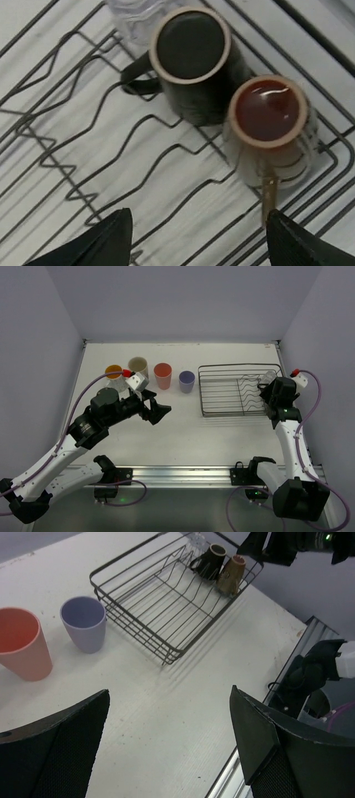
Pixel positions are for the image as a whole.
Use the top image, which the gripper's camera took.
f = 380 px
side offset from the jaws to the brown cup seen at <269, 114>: Right 0.038 meters.
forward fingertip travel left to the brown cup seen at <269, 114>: 0.069 meters.
